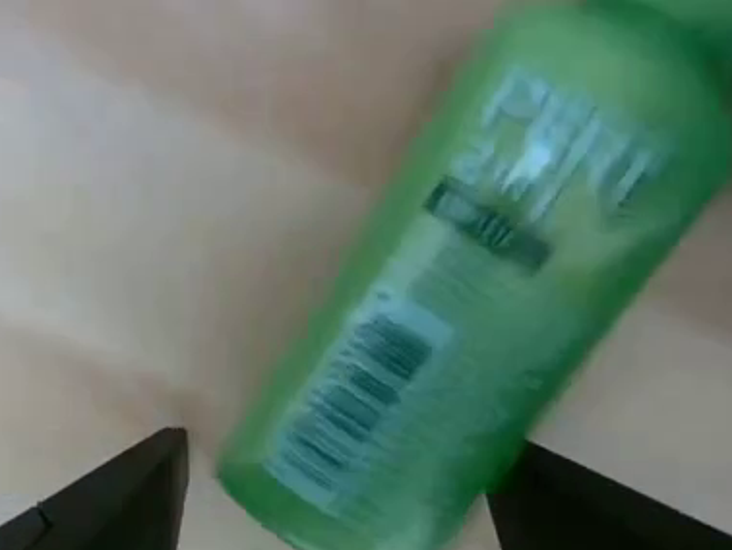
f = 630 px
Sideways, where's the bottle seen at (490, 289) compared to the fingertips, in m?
right 0.015
